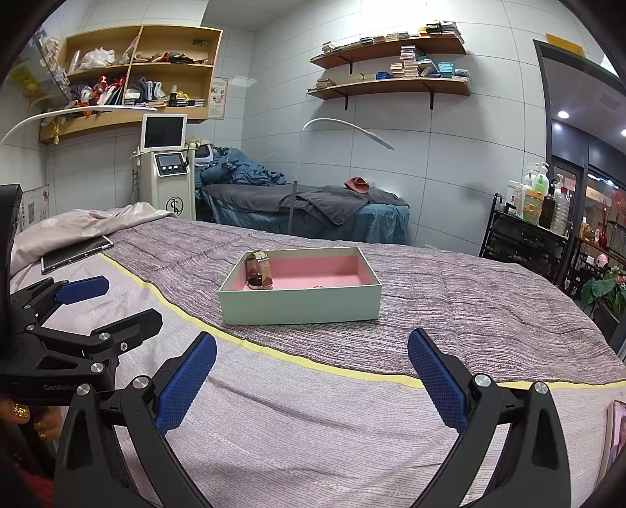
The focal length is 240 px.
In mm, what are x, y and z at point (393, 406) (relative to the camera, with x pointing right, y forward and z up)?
(68, 168, -120)

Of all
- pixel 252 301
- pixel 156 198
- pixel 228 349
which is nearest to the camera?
pixel 228 349

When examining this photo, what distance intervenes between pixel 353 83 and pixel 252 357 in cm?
170.3

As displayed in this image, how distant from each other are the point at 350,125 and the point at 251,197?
0.73m

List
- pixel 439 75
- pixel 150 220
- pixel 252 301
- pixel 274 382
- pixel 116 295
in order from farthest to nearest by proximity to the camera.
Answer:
1. pixel 439 75
2. pixel 150 220
3. pixel 116 295
4. pixel 252 301
5. pixel 274 382

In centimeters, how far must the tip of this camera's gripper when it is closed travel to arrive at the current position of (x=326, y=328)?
16.1

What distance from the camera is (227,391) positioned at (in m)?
0.18

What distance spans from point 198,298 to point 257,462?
0.27 m

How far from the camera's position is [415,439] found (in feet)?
0.43

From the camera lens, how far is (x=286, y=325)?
0.956ft

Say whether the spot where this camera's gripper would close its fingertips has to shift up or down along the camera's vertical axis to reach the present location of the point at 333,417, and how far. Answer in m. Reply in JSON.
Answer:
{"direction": "down", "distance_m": 0.085}

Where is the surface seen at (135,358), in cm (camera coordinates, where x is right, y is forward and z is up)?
(-19.5, 19.4, -10.4)

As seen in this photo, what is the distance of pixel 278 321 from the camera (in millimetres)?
289

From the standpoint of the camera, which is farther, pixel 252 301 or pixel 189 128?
pixel 189 128

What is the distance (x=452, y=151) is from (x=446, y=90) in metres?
0.39

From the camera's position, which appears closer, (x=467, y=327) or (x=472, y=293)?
(x=467, y=327)

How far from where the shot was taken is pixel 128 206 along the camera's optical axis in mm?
822

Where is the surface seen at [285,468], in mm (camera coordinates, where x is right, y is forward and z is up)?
(-18, 114, -135)

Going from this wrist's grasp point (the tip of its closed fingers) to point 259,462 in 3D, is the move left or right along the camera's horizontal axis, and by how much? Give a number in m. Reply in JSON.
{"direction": "left", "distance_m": 0.037}

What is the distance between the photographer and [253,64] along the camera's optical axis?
2206mm

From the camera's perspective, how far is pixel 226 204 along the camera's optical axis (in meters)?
1.60

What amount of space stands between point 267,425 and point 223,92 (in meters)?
3.23

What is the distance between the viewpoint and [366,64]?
1.29 metres

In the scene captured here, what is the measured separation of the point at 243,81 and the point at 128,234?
9.407 feet

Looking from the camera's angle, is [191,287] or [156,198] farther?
[156,198]

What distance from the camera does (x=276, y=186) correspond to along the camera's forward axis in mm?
1791

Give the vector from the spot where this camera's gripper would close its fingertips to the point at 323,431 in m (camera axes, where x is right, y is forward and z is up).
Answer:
(0.007, 0.021, -0.091)
